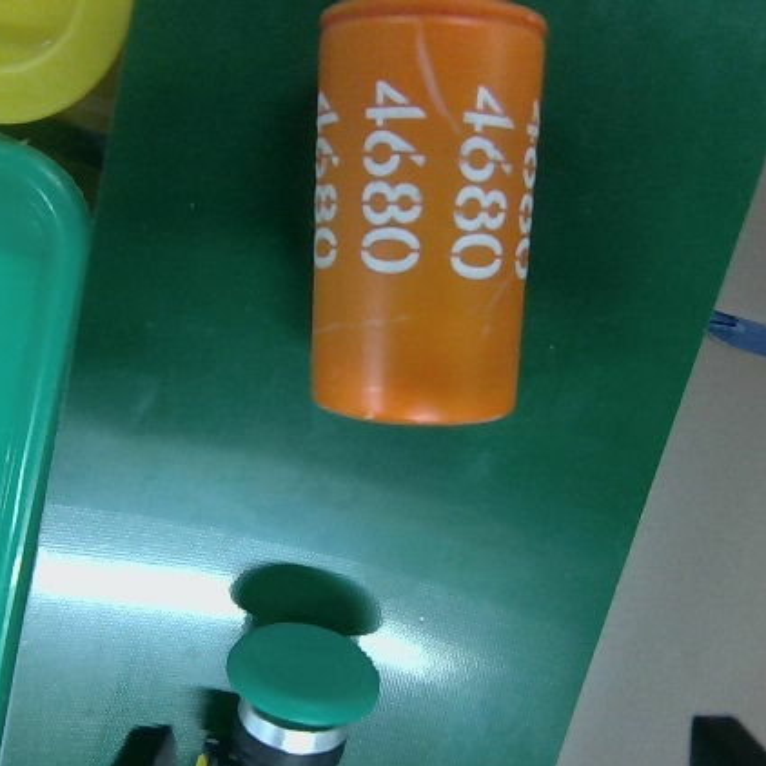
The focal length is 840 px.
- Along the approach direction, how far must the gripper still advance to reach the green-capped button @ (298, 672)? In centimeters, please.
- About 4.4 cm.
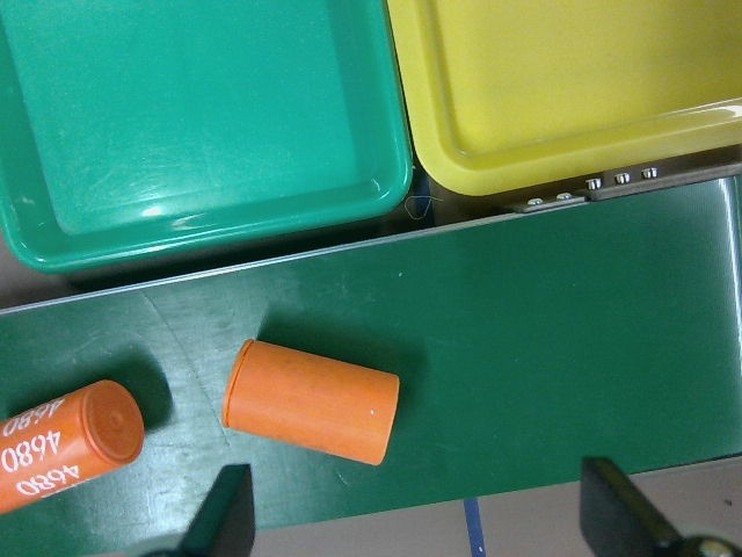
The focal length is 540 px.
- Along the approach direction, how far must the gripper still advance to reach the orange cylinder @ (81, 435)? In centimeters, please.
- About 9.4 cm.
